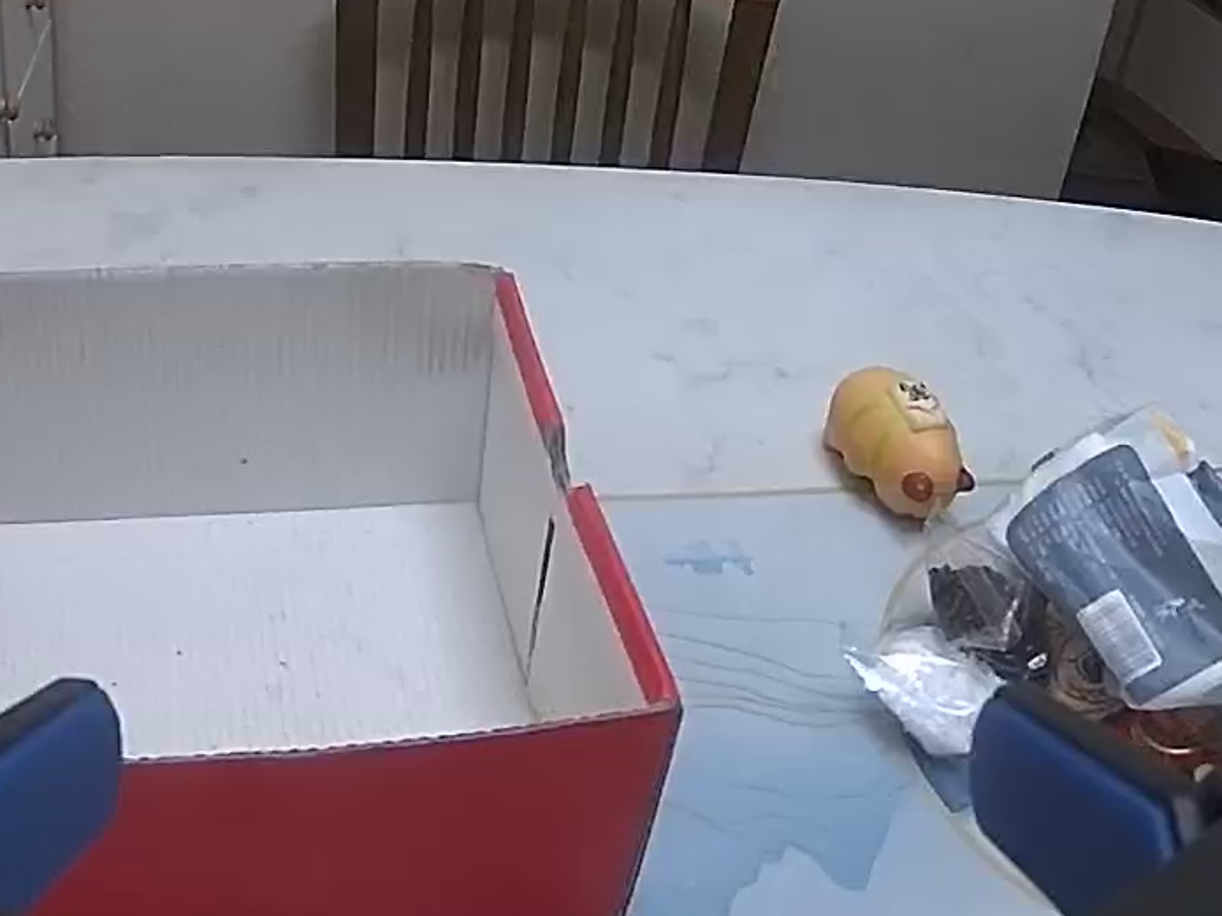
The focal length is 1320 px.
**What gripper opening do I need for the small toy at pixel (892, 433)? Tell me briefly.**
0.050 m

**What's farther from the viewpoint: the small toy at pixel (892, 433) or the tabletop at pixel (932, 282)? Tell me briefly.**
The tabletop is farther.

**Can you tell how far the red cardboard box at pixel (303, 823) is from the camera? Tell me briefly.**
The depth is 0.298 m.

**camera to the open box at pixel (125, 598) distance pls
Tell me briefly.**
About 0.453 m from the camera.

**Which is nearer in depth, the chair at pixel (561, 23) or the table at pixel (760, 261)? Tell me briefly.**
Should be the table.

